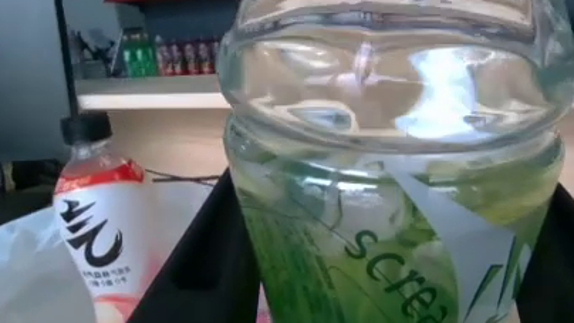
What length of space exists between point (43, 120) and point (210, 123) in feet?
0.698

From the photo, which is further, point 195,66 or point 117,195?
point 195,66

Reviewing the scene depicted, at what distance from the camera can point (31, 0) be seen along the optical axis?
62.5 centimetres

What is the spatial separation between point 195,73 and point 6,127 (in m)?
1.512

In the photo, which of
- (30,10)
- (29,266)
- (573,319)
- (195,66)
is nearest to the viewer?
(573,319)

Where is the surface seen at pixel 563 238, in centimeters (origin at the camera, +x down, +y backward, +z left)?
(1.5, -8.6, -5.5)

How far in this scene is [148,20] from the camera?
92.32 inches

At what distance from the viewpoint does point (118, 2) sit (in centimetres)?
218.5

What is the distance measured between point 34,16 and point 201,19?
1.670 m

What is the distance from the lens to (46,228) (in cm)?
38.6

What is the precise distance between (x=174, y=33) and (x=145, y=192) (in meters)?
2.120

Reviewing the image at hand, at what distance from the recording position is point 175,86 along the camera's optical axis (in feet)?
2.144

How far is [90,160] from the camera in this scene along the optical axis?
0.325 m

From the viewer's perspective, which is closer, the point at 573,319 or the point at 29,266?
the point at 573,319

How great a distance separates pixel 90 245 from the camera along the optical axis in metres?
0.324

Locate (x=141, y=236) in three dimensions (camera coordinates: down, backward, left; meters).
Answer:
(0.052, -0.336, 0.099)

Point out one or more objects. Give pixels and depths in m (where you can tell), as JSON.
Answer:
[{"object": "green bottle", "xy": [392, 195]}, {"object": "pink bottle", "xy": [94, 252], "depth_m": 0.326}]

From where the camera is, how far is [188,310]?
7.8cm
